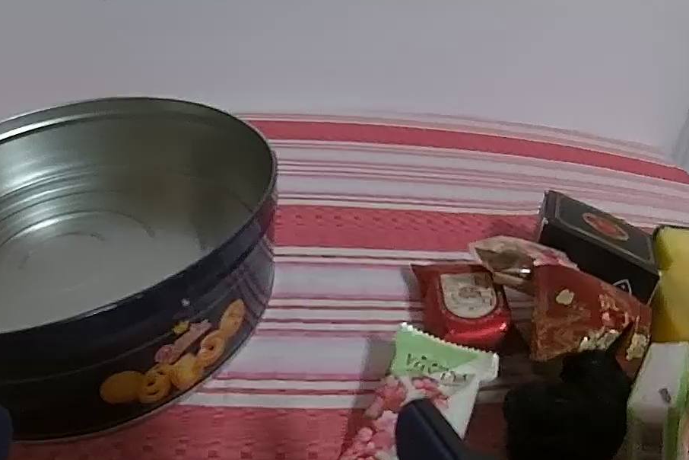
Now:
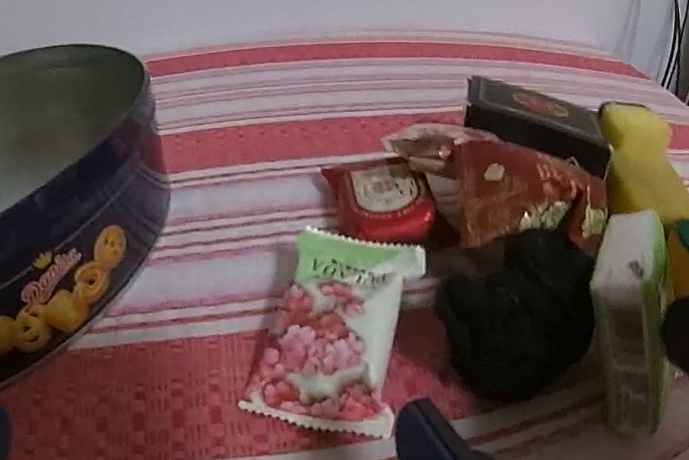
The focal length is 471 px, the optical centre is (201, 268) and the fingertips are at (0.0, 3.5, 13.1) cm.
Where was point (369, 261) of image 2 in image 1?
[453, 362]
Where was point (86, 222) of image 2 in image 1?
[220, 297]
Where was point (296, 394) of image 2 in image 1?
out of view
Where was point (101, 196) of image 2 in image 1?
[236, 273]
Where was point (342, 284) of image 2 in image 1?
[430, 379]
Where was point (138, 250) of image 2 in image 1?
[249, 321]
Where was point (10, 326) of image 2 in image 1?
[138, 380]
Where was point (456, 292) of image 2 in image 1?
[522, 397]
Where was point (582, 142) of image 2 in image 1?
[637, 268]
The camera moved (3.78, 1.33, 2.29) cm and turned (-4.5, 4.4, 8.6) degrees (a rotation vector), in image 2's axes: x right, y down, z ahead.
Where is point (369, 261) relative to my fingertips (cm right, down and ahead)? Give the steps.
Match in image 1: (453, 362)
Lens distortion: too large to triangulate
Depth by eye ≈ 17.9 cm
Right of the camera ≈ 6.7 cm
Down from the camera ≈ -0.3 cm
From the fingertips = (right, down, depth) - fingertips = (6.7, -0.3, 17.9) - (0.0, 3.5, 13.1) = (6.7, -3.8, 4.8) cm
Would the fingertips close on that exact spot? no
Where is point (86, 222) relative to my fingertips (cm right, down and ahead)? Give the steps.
Match in image 1: (220, 297)
Lens distortion: small
Corrected for the turn = (220, 297) rotated by (4.5, -4.4, -8.6) degrees = (185, 260)
Disparity in x = 185 - 86 = 99 px
Pixels from centre = 185 - 201 = -16 px
Depth = (focal length * move right - pixels from centre * move ahead) / disparity = (471 * 3.78 - (-16) * 2.29) / 99 = (1780.38 - (-36.64)) / 99 = 1817.02 / 99 = 18.4 cm
Right of the camera = (x - centre x) * depth / focal length = (86 - 201) * 18.4 / 471 = -4.5 cm
Down from the camera = (y - centre y) * depth / focal length = (222 - 268) * 18.4 / 471 = -1.8 cm
From the fingertips = (right, down, depth) - fingertips = (-4.5, -1.8, 18.4) - (0.0, 3.5, 13.1) = (-4.5, -5.3, 5.3) cm
Would the fingertips close on that exact spot? no
